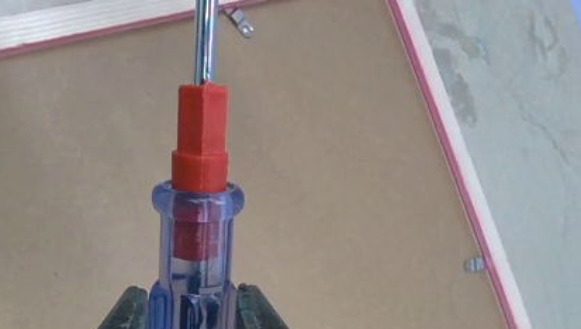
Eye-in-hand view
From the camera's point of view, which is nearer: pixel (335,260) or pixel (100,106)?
pixel (100,106)

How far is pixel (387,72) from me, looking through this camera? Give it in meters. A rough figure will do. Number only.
0.40

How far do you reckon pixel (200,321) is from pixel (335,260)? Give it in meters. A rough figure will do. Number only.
0.22

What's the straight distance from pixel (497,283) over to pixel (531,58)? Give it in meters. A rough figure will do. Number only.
0.20

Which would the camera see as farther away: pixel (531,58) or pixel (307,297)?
pixel (531,58)

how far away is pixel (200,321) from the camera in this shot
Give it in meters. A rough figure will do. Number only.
0.13

